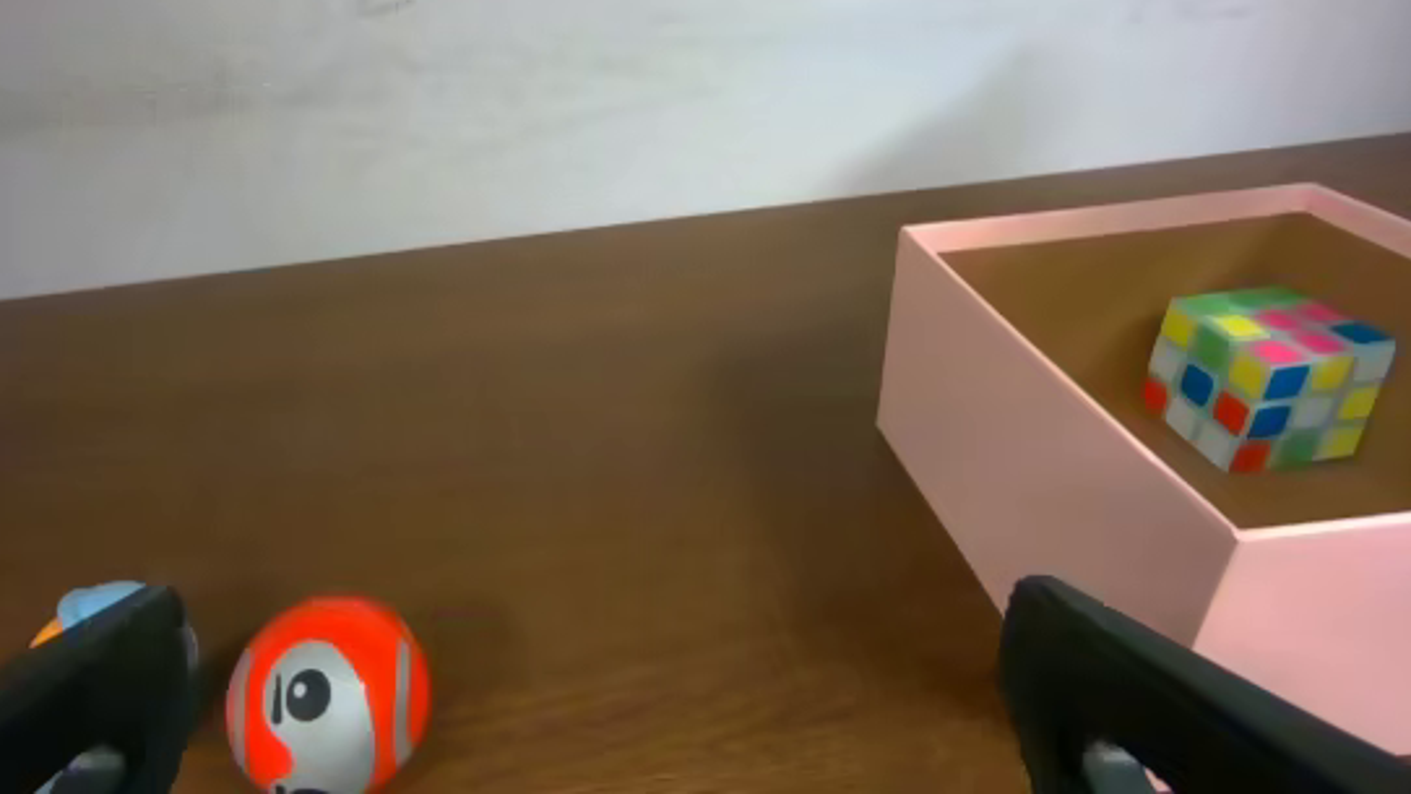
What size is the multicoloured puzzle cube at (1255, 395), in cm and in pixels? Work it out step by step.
Actual span ≈ 7.7 cm
Opposite edges: (1226, 467), (1296, 296)
Span in the image = √((1296 - 1226)² + (467 - 296)²) = 185 px
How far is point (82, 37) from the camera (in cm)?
52.6
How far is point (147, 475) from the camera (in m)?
0.41
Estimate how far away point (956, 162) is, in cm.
65.8
